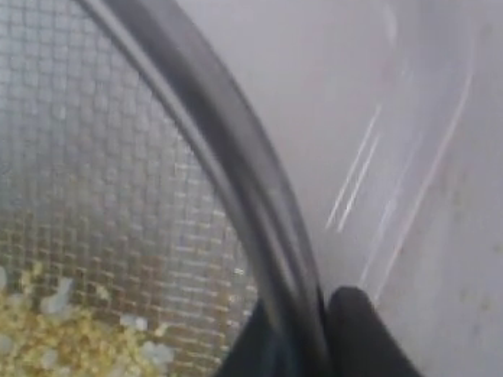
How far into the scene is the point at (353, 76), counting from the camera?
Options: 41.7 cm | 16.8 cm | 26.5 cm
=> 16.8 cm
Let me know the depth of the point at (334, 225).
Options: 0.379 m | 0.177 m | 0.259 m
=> 0.177 m
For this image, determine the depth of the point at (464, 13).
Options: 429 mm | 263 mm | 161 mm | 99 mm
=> 161 mm
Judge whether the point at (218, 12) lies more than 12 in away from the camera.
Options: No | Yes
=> No
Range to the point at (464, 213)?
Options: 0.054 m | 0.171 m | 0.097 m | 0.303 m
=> 0.171 m
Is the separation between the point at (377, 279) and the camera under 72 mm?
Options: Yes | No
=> No
